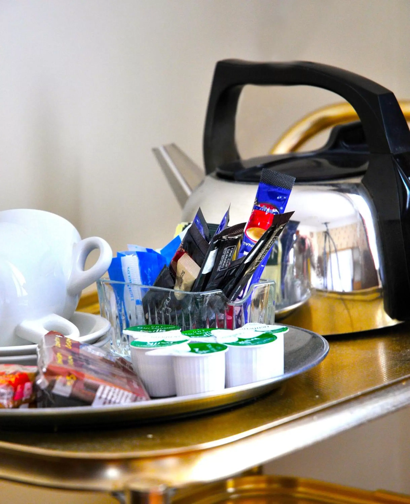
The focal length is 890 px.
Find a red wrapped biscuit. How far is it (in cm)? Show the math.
Pixel: (84, 375)
Edge pixels: (38, 362), (147, 393)
Size in pixels = √((147 - 38)² + (393 - 362)²) = 113 px
Real size ≈ 7.3 cm
Depth = focal length × real size / size in pixels = 890 × 7.3 / 113 = 57.5 cm
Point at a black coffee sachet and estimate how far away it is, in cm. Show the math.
Pixel: (221, 256)
Edge pixels: (204, 290), (237, 224)
Size in pixels = √((237 - 204)² + (290 - 224)²) = 74 px
Real size ≈ 5.6 cm
Depth = focal length × real size / size in pixels = 890 × 5.6 / 74 = 67.4 cm
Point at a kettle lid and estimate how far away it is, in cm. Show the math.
Pixel: (309, 164)
Edge pixels: (217, 176), (368, 148)
Size in pixels = √((368 - 217)² + (176 - 148)²) = 154 px
Real size ≈ 14.9 cm
Depth = focal length × real size / size in pixels = 890 × 14.9 / 154 = 86.1 cm
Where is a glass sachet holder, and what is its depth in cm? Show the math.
Pixel: (180, 307)
Edge pixels: (101, 310), (274, 306)
Size in pixels = √((274 - 101)² + (310 - 306)²) = 173 px
Real size ≈ 13.2 cm
Depth = focal length × real size / size in pixels = 890 × 13.2 / 173 = 67.9 cm
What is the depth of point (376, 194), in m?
0.772
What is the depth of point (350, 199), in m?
0.772
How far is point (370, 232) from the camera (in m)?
0.770
